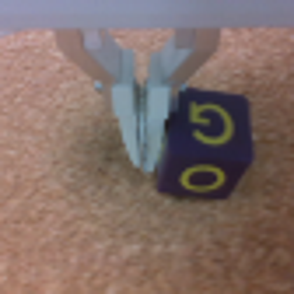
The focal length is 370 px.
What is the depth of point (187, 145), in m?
0.159
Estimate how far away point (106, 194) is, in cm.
19.0
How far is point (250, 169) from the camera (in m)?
0.176
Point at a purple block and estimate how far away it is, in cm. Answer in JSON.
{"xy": [204, 148], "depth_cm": 15.8}
